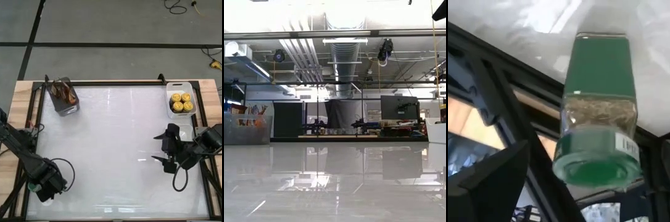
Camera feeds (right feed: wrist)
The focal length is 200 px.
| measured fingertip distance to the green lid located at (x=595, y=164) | 1 cm |
